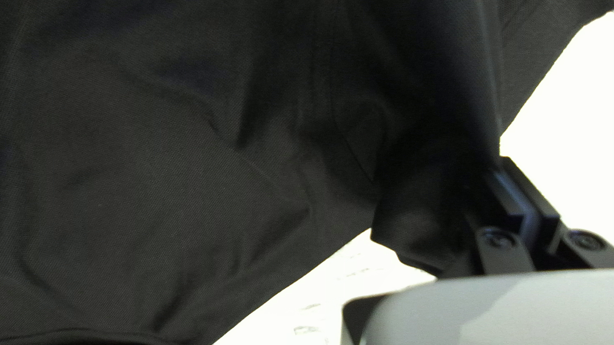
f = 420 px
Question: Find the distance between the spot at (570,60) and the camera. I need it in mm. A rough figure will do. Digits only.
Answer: 207

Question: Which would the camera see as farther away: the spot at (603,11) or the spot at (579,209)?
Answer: spot at (579,209)

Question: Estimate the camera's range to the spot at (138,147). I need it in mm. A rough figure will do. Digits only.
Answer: 202

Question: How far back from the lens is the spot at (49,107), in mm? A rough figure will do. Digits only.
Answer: 189

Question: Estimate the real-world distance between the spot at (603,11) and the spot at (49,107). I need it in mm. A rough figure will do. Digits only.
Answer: 247

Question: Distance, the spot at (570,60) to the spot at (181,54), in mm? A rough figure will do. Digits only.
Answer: 183

